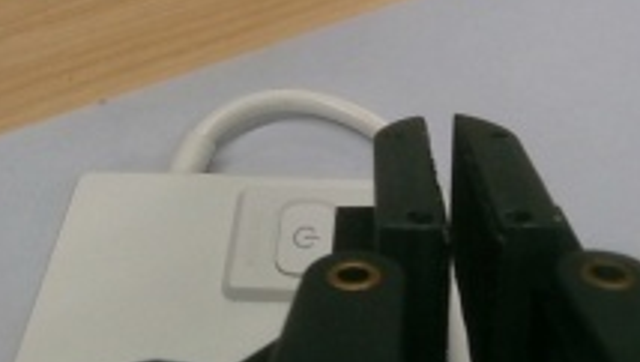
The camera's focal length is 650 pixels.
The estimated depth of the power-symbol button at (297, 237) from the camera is 16 centimetres.
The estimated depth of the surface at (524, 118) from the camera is 20 centimetres.
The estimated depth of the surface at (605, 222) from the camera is 18 centimetres.
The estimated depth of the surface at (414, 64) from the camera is 22 centimetres.
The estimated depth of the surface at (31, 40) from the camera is 26 centimetres.
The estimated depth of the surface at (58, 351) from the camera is 15 centimetres.
